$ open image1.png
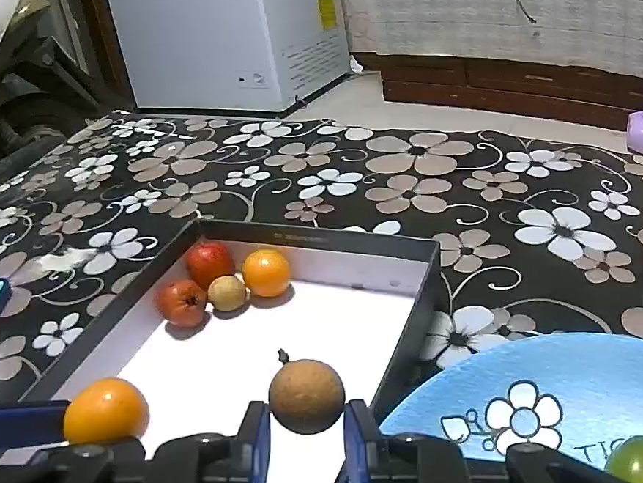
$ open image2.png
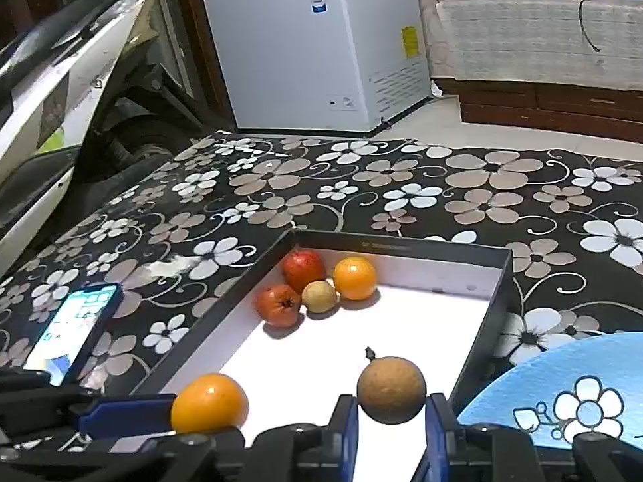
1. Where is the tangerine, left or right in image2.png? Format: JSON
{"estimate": "left"}
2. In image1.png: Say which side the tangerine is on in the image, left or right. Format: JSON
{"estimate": "left"}
